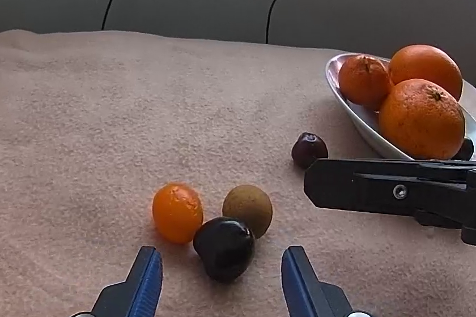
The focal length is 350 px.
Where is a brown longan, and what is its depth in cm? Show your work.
Position in the image: (248, 209)
Opposite edges: (227, 192), (271, 222)
Span in the image = √((271 − 227)² + (222 − 192)²) = 53 px
Physical span ≈ 2.6 cm
Depth = focal length × physical span / span in the image = 350 × 2.6 / 53 = 17.2 cm
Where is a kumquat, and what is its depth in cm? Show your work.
Position in the image: (177, 213)
Opposite edges: (160, 235), (192, 188)
Span in the image = √((192 − 160)² + (235 − 188)²) = 57 px
Physical span ≈ 2.7 cm
Depth = focal length × physical span / span in the image = 350 × 2.7 / 57 = 16.6 cm
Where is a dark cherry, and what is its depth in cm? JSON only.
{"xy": [225, 248], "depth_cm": 14.4}
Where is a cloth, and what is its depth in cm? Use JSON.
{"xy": [1, 158], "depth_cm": 17.4}
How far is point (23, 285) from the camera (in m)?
0.127
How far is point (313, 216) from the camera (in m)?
0.194
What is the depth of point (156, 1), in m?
0.424
